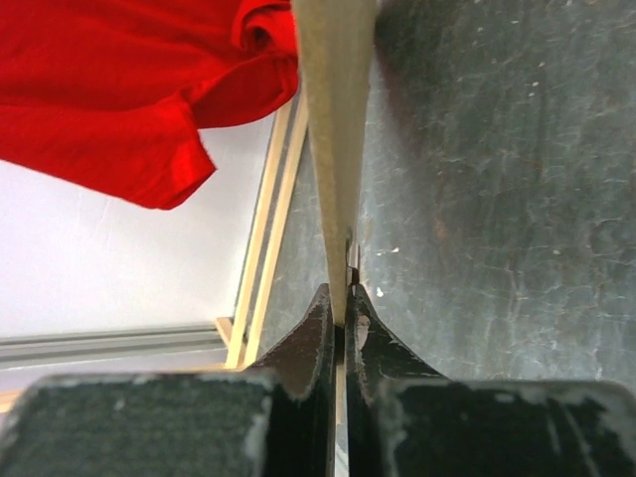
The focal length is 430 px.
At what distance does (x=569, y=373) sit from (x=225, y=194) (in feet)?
1.741

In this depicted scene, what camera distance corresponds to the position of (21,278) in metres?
0.585

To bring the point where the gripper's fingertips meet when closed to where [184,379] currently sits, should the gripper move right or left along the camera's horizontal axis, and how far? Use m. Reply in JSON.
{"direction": "left", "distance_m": 0.019}

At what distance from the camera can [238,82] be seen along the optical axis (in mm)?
416

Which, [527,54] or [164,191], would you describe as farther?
[164,191]

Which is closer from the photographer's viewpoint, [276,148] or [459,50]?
[459,50]

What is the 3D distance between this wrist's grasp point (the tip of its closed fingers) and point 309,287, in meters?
0.393

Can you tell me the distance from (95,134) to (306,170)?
266 mm

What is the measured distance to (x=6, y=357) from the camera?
58.3 cm

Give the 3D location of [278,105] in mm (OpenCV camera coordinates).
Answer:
(-42, -145, 473)

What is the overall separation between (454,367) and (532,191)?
153mm

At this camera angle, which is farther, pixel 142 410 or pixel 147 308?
pixel 147 308

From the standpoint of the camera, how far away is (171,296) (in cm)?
70.0

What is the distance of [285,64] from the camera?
479mm

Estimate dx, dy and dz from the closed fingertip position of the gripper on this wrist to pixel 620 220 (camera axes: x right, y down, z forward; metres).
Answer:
(0.174, -0.030, 0.096)

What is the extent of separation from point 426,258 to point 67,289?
1.669 feet

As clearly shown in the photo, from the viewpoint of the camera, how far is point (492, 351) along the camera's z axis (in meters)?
0.314

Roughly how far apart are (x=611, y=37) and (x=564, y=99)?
43mm

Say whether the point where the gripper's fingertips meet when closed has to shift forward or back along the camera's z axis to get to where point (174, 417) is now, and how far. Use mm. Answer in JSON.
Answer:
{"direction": "back", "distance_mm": 116}

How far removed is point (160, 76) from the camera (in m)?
0.402

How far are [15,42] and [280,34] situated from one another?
0.234m

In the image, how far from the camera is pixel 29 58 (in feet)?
1.119

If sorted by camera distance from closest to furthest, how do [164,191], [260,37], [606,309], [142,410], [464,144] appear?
[142,410] → [606,309] → [464,144] → [164,191] → [260,37]

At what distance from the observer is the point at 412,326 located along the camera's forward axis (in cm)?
38.5

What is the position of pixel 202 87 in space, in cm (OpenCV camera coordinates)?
(-10.2, -13.4, 38.9)

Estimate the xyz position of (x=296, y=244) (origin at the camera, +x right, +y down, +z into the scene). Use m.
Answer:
(-0.027, 0.008, 0.569)

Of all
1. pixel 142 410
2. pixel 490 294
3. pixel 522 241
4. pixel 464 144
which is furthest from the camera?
pixel 464 144
